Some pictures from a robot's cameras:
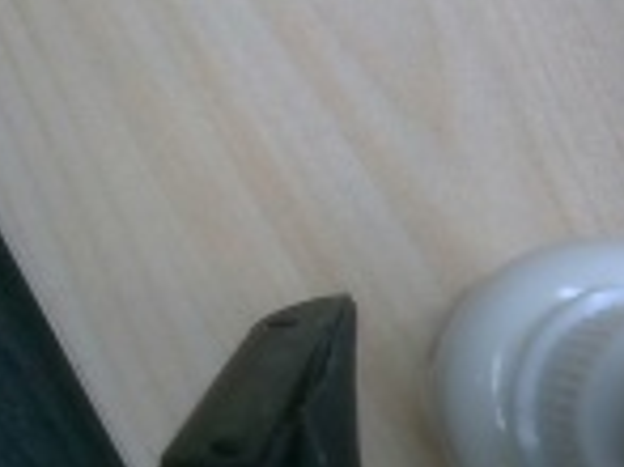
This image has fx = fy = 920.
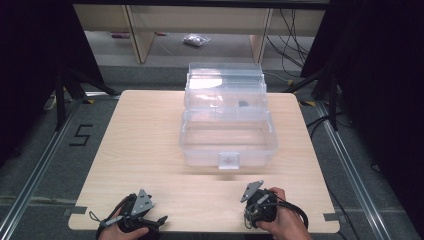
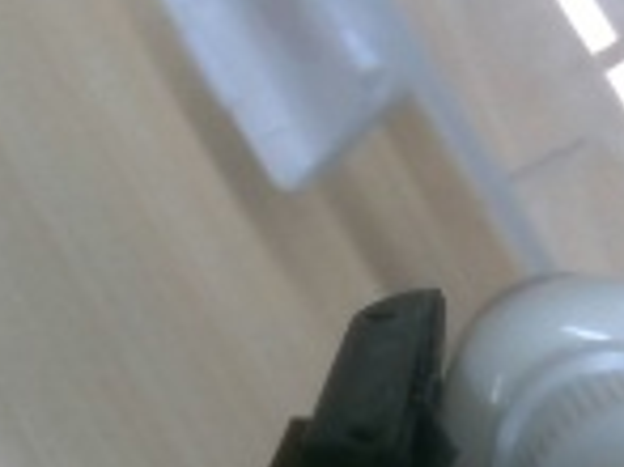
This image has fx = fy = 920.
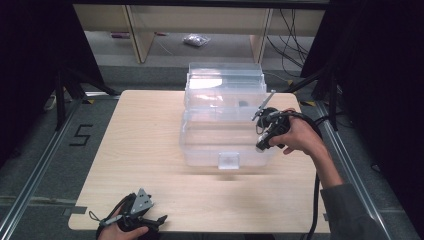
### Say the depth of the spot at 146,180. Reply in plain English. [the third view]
It's 27.7 centimetres away.

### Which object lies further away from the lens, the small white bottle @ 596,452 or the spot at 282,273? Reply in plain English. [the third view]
The spot at 282,273 sits farther back.

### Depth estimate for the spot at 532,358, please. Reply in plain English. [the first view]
About 10.9 centimetres.

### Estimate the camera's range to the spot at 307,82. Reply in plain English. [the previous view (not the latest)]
Maybe 20.8 centimetres.

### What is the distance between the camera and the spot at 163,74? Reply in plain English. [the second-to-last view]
The depth is 27.8 centimetres.

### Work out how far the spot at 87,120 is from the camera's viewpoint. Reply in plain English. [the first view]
13.9 centimetres or so.

